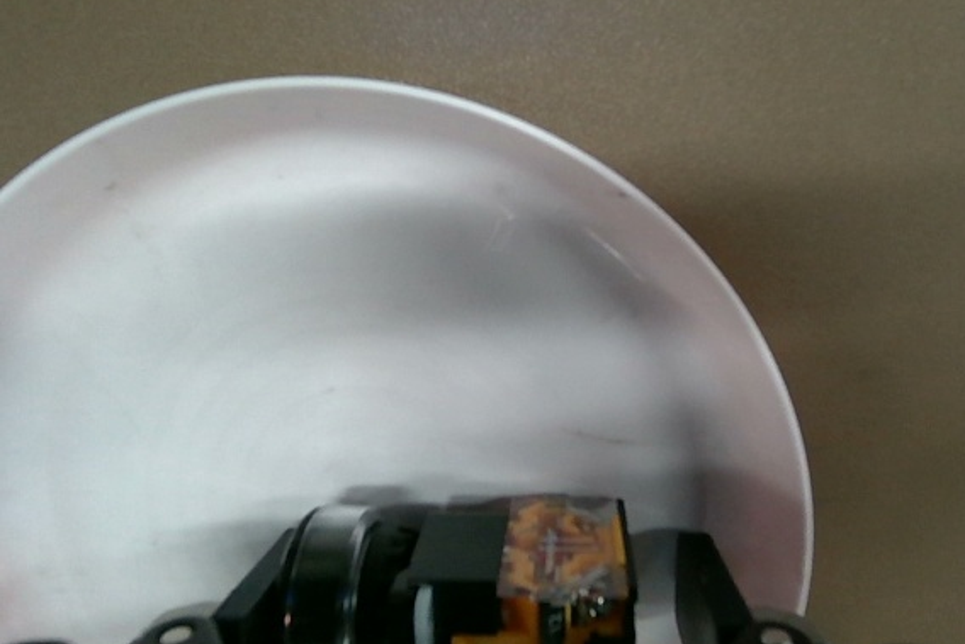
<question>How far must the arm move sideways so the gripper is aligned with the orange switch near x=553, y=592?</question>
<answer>1.1 centimetres right</answer>
